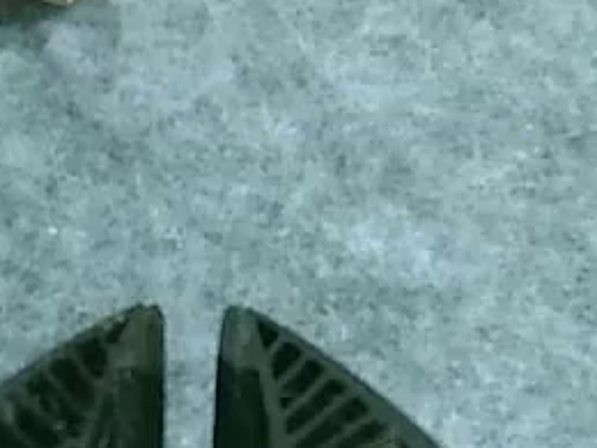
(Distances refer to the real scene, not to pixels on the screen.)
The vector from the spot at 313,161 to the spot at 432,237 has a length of 2.0 cm.
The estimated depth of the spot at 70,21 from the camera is 15.0 cm.
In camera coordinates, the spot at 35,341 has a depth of 14.2 cm.
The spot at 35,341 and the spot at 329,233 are 4.4 cm apart.
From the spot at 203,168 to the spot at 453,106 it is 3.8 cm.
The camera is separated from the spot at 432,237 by 15.0 cm.
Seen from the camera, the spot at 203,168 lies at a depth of 14.8 cm.
